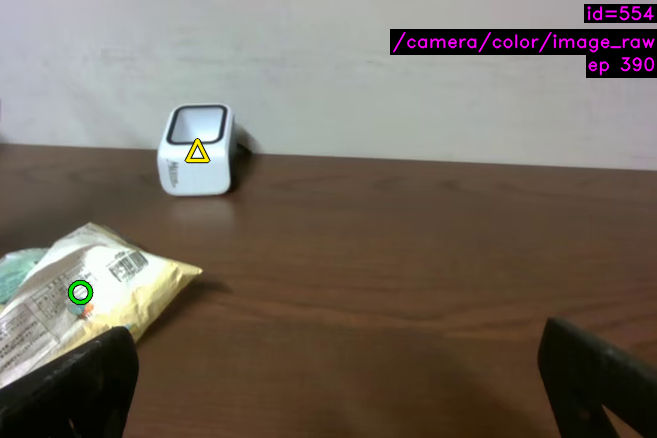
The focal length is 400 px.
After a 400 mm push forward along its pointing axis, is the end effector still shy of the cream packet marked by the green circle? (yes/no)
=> no
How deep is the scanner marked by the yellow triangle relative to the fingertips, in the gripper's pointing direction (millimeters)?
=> 392 mm
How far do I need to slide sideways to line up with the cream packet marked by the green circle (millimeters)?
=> 188 mm to the left
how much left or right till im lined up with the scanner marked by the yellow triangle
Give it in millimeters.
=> 163 mm to the left
